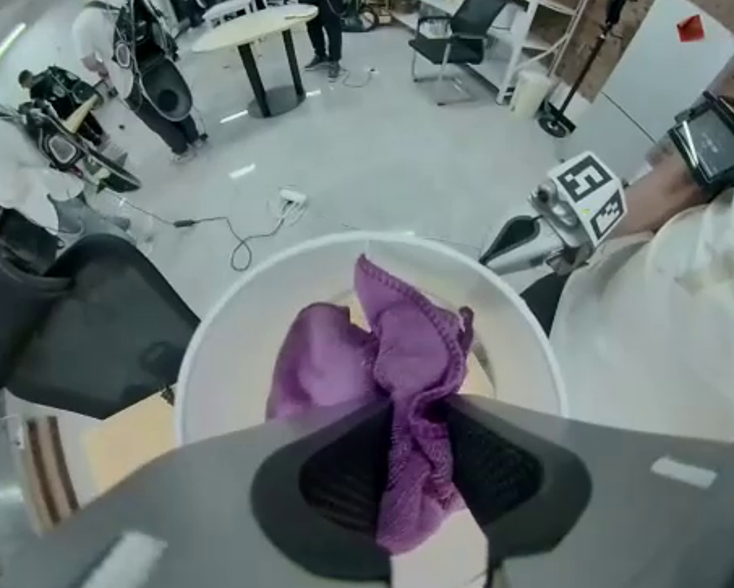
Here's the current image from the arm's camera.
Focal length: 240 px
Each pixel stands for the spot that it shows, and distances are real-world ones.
distance the spot at pixel <344, 94> and the spot at pixel <595, 73>
Tell me briefly.
I get 2.26 m.
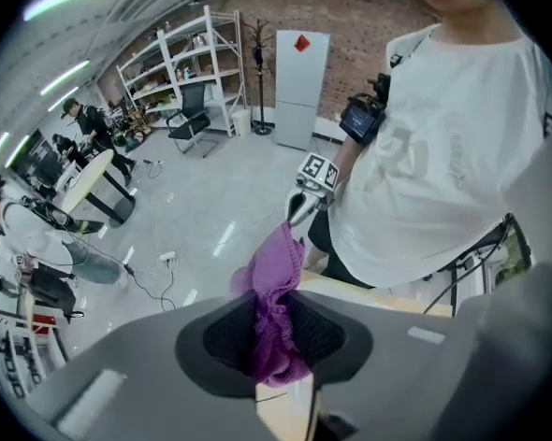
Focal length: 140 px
distance the spot at pixel <309, 134> and the spot at pixel <299, 114>
Tell me briefly.
I get 0.30 m.
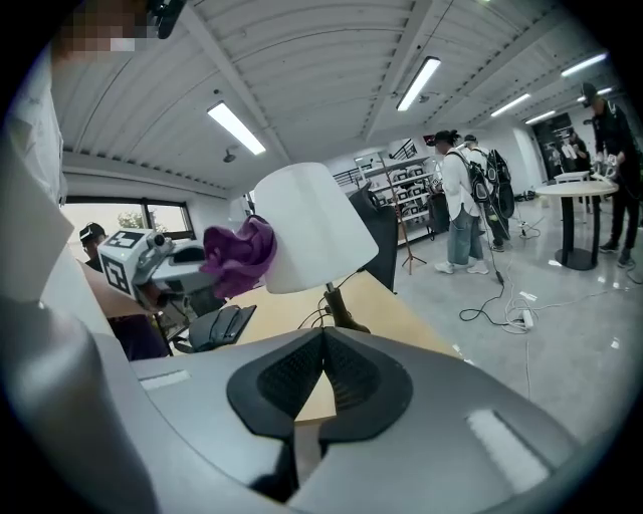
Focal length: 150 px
distance the spot at pixel <314, 205> and the spot at pixel <303, 286>
Tell me briefly.
I get 0.10 m.
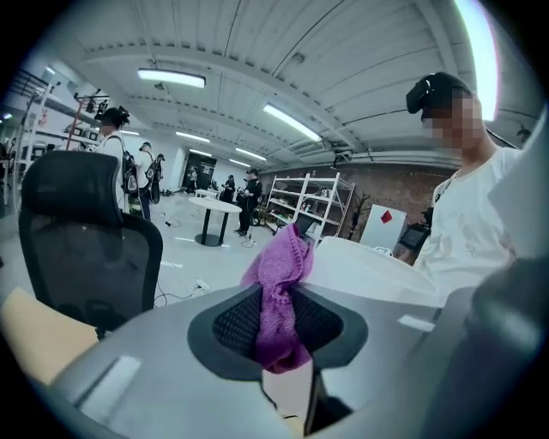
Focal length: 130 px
distance the spot at pixel <220, 251> and the spot at pixel <288, 114>
Tell me briefly.
I get 2.52 m.
